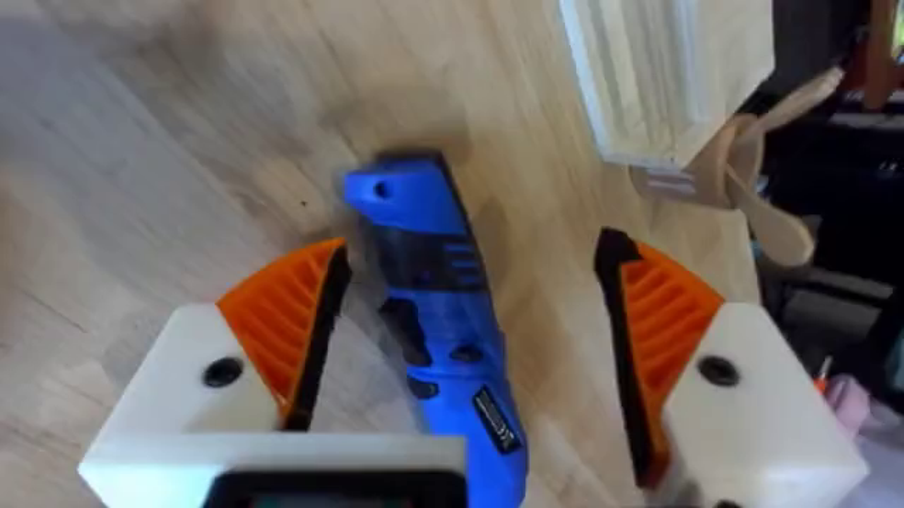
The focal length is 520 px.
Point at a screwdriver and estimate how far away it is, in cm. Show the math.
Location: (430, 325)
Endpoints: (403, 346), (494, 318)
Span in pixels = √((494 − 403)² + (346 − 318)²) = 95 px
Actual span ≈ 4.4 cm
Depth = focal length × actual span / span in pixels = 520 × 4.4 / 95 = 24.1 cm
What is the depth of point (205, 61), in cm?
18.1
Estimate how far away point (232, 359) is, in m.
0.122
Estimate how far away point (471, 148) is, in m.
0.276
